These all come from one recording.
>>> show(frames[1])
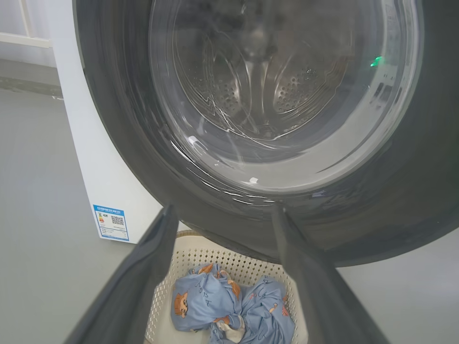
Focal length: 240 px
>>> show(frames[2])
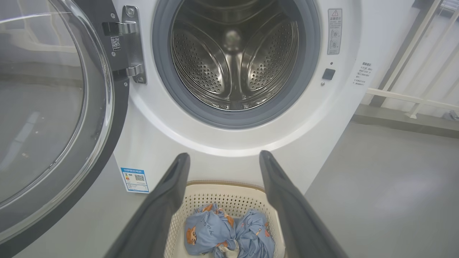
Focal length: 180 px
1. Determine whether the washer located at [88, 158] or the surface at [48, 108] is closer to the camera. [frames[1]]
the washer located at [88, 158]
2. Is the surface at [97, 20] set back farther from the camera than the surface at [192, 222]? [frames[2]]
no
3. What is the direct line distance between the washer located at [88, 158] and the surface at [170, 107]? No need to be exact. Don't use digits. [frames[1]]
one hundred eighty-seven millimetres
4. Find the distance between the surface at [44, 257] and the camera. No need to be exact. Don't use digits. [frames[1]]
five hundred seventeen millimetres
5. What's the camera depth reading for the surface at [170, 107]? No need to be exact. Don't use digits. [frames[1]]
three hundred sixty-six millimetres
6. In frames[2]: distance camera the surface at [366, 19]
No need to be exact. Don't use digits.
three hundred ten millimetres
